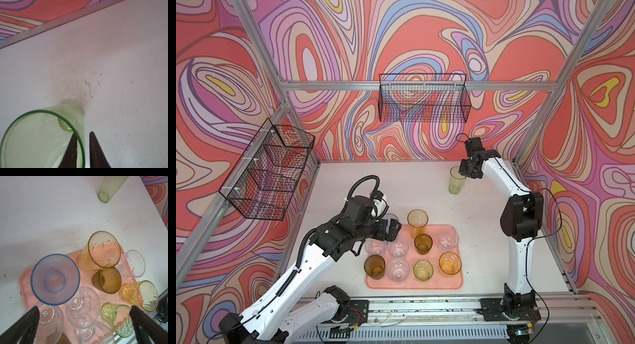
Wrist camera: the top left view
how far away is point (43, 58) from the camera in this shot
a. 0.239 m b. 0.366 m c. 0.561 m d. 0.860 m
a
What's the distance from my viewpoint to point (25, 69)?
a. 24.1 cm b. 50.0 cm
a
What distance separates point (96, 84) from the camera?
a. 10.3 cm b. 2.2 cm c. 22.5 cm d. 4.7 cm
c
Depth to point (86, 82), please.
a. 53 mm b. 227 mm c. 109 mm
b
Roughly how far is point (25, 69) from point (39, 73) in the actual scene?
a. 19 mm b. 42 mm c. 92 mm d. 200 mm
b
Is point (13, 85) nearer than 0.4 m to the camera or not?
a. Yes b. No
a
